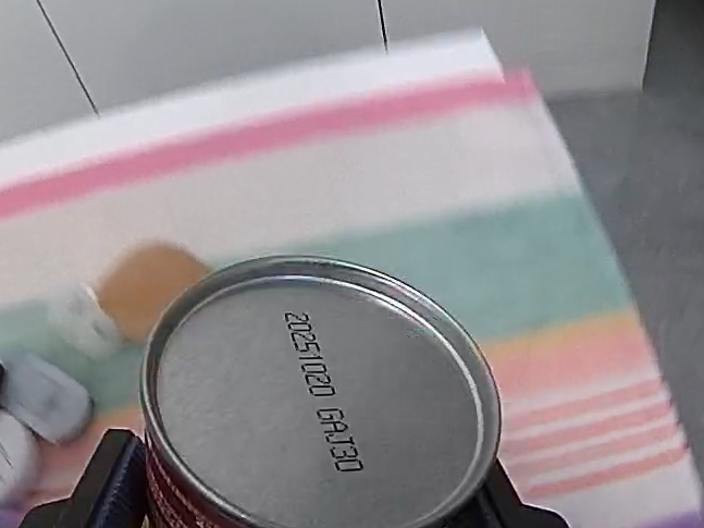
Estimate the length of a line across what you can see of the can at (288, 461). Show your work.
Real size ≈ 4.7 cm
Edges: (147, 461), (492, 463)
Size in the image = √((492 − 147)² + (463 − 461)²) = 345 px
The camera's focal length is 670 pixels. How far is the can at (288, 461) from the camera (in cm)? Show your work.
Distance from the camera = focal length × real size ÷ size in the image = 670 × 4.7 ÷ 345 = 9.1 cm
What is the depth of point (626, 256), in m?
0.856
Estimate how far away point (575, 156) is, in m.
0.973
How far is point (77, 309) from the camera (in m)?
0.392
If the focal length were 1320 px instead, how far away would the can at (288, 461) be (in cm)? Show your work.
Distance from the camera = focal length × real size ÷ size in the image = 1320 × 4.7 ÷ 345 = 18.0 cm
